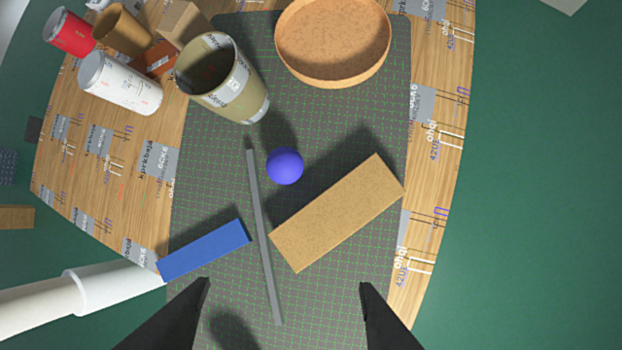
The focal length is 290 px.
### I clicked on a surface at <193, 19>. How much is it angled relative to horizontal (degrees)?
90 deg

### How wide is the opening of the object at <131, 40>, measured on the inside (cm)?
6.6 centimeters

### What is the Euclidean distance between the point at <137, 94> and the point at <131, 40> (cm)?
11.6 centimeters

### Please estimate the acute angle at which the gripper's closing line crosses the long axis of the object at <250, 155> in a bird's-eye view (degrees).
80 deg

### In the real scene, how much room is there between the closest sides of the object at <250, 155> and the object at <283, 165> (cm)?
1.8 centimeters

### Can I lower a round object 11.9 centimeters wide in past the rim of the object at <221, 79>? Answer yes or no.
no

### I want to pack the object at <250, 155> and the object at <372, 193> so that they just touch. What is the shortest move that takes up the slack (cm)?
0.7 centimeters

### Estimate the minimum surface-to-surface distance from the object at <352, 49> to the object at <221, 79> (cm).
3.5 centimeters

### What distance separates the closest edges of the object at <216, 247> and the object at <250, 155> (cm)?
1.2 centimeters

